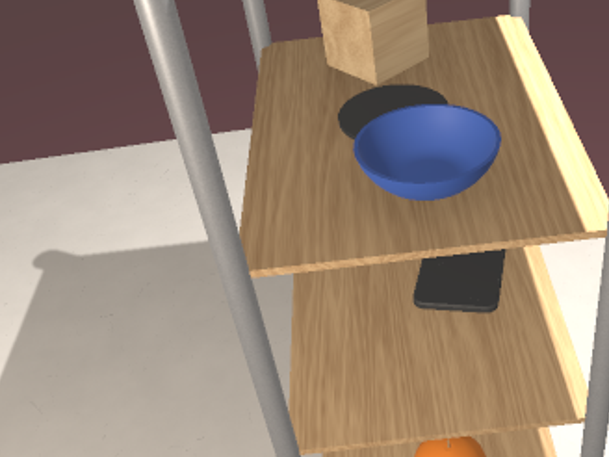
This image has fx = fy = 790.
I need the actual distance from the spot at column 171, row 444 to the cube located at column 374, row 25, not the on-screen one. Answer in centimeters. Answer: It comes to 50.9 cm.
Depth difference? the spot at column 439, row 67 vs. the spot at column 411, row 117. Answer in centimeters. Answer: Something like 10.7 cm.
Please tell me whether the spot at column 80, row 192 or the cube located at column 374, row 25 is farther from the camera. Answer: the spot at column 80, row 192
